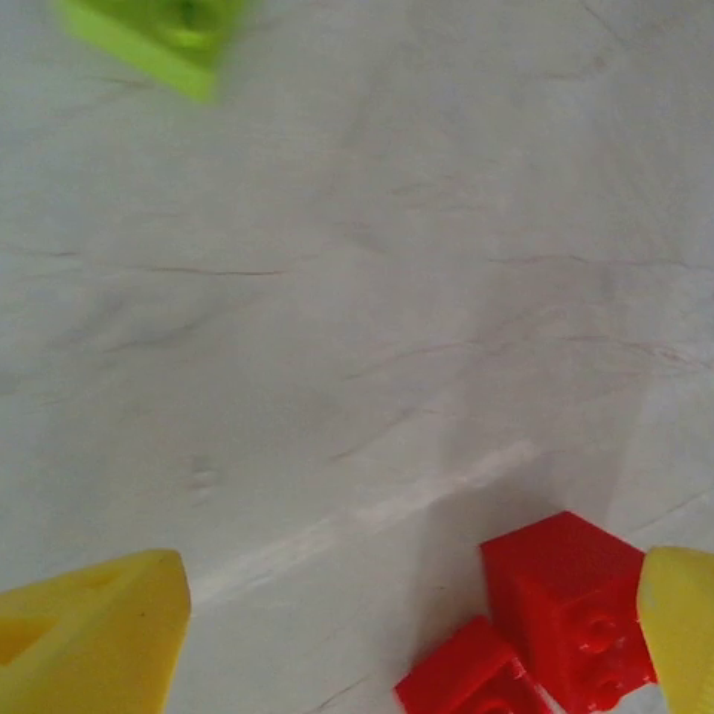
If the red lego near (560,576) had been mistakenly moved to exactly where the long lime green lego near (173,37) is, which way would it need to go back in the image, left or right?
right
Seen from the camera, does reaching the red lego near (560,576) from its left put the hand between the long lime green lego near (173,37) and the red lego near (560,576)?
yes
